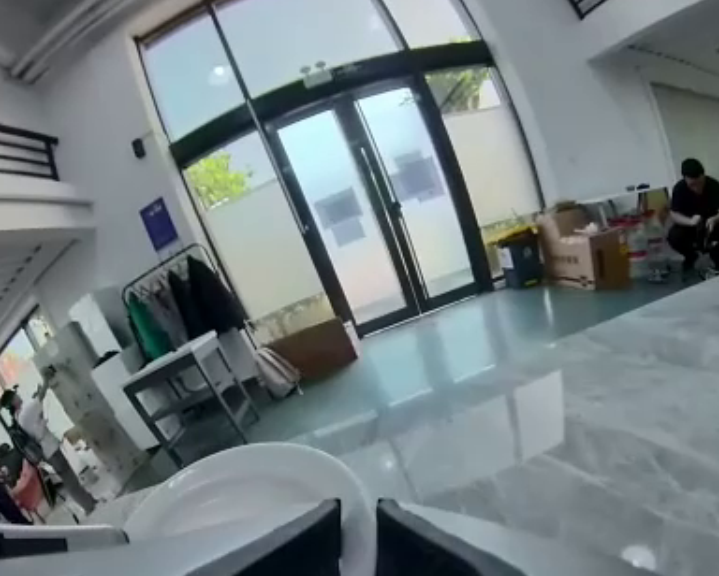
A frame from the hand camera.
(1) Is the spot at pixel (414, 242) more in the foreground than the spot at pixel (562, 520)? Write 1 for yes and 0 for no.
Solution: 0
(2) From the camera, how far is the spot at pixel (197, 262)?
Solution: ~224cm.
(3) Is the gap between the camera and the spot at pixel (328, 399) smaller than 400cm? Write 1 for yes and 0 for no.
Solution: 1
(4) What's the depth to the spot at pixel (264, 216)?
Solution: ~279cm.
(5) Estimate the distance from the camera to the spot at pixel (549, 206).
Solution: ~274cm.
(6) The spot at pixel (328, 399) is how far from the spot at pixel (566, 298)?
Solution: ~209cm.
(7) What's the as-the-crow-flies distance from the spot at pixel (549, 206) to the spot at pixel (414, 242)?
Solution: ~152cm.
